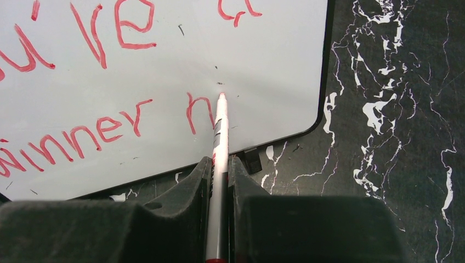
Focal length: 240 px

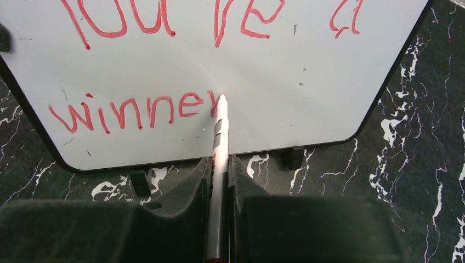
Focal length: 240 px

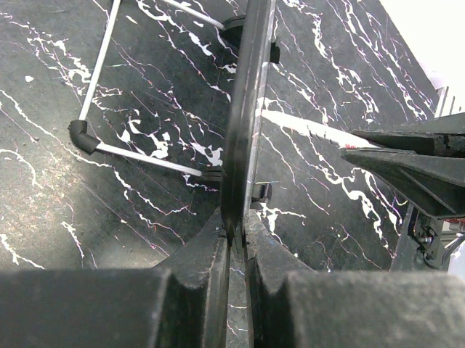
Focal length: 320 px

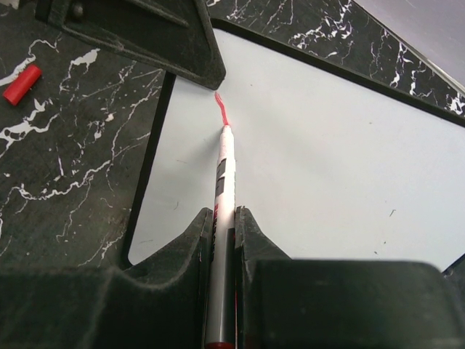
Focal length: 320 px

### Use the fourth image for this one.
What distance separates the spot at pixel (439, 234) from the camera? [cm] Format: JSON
{"result_cm": 25.1}

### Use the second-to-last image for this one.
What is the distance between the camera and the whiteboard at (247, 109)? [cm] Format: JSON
{"result_cm": 9.4}

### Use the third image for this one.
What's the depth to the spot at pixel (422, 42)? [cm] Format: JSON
{"result_cm": 59.4}

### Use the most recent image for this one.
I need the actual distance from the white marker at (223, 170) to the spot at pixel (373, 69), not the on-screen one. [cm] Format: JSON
{"result_cm": 41.1}

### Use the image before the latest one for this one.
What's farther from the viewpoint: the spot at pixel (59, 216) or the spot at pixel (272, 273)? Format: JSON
{"result": "spot at pixel (59, 216)"}

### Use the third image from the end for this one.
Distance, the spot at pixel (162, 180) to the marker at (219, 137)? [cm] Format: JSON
{"result_cm": 12.2}

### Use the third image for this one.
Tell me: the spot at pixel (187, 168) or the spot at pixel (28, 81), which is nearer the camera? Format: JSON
{"result": "spot at pixel (28, 81)"}

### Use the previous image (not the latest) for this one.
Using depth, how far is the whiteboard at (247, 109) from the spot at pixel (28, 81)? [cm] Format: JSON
{"result_cm": 19.8}

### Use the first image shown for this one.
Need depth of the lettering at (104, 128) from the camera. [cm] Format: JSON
{"result_cm": 17.7}

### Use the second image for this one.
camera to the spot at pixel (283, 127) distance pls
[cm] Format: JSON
{"result_cm": 21.9}

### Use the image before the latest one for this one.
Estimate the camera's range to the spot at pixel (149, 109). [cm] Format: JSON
{"result_cm": 26.5}

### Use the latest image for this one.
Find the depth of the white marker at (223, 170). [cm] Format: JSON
{"result_cm": 16.2}

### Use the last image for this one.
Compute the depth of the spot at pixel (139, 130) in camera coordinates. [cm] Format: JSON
{"result_cm": 32.4}

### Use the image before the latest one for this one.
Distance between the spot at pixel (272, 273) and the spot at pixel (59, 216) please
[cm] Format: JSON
{"result_cm": 18.9}

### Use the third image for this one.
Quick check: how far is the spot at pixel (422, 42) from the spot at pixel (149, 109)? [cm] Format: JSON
{"result_cm": 58.4}

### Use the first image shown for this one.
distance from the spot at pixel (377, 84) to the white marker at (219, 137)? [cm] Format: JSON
{"result_cm": 23.5}

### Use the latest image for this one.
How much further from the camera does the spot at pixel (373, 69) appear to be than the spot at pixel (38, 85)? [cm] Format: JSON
{"result_cm": 17.0}

